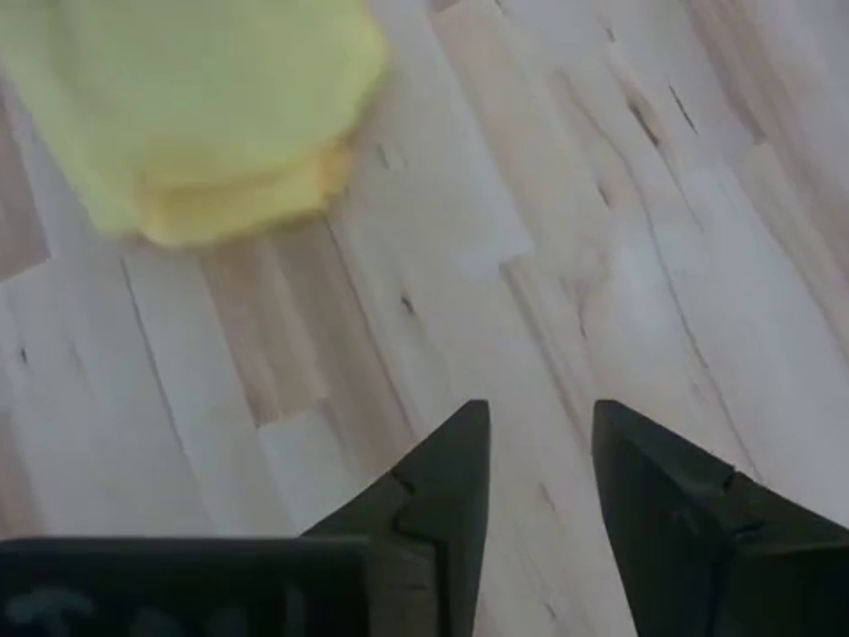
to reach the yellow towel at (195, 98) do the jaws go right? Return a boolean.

False

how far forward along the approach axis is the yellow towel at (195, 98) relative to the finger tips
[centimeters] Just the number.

21.1

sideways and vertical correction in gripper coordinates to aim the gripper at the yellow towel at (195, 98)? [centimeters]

left: 15.7 / up: 6.1

